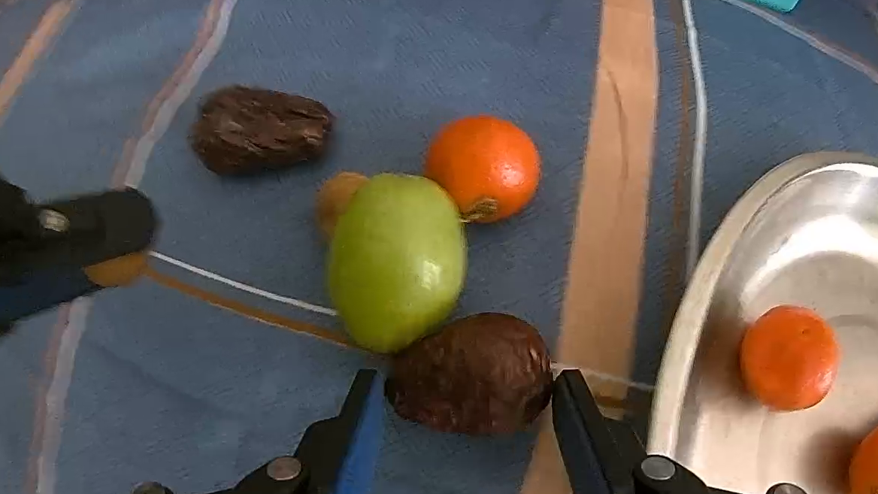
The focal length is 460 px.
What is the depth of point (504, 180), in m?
0.14
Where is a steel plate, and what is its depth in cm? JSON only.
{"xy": [832, 233], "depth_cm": 14.7}
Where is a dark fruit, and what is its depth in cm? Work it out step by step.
Position in the image: (481, 376)
Edge pixels: (391, 374), (552, 374)
Span in pixels = 552 − 391 = 161 px
Real span ≈ 4.3 cm
Depth = focal length × real span / span in pixels = 460 × 4.3 / 161 = 12.3 cm
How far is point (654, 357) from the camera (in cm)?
14.2
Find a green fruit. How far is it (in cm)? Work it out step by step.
Position in the image: (398, 253)
Edge pixels: (396, 174), (396, 350)
Span in pixels = 350 − 174 = 176 px
Real span ≈ 4.8 cm
Depth = focal length × real span / span in pixels = 460 × 4.8 / 176 = 12.5 cm
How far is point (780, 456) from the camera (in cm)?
12.8
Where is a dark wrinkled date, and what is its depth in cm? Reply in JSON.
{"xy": [243, 131], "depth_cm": 14.5}
